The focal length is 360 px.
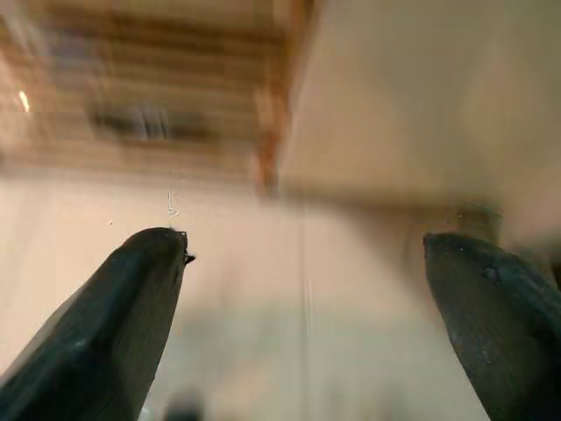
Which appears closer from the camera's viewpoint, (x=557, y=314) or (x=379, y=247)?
(x=557, y=314)

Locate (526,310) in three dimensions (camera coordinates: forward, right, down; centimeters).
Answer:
(6.3, 4.4, 1.8)

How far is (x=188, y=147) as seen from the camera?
83.1 centimetres

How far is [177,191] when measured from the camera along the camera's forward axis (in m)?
0.805

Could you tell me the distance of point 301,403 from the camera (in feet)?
2.223

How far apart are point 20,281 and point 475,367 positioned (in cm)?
82.8

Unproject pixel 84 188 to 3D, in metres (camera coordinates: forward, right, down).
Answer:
(0.804, -0.444, -0.042)

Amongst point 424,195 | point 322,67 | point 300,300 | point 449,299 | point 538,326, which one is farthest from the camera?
point 424,195

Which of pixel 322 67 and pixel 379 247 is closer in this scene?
pixel 322 67

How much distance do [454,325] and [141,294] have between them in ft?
0.234

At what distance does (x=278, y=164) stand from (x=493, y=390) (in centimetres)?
70.7

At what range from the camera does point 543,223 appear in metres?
0.843

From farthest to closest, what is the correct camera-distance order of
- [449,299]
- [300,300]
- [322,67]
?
[300,300]
[322,67]
[449,299]

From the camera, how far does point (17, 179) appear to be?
796 mm

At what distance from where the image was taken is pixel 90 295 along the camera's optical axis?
0.208 feet

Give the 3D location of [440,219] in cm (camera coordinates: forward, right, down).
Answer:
(88.5, 40.1, 3.2)

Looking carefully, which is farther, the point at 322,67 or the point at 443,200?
the point at 443,200

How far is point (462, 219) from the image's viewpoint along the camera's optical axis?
2.948 feet

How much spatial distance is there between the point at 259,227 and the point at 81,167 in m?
0.437

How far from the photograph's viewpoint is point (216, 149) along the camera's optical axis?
2.737 feet

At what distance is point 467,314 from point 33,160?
963 millimetres

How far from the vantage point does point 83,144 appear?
825mm

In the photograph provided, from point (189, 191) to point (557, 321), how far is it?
0.790 m
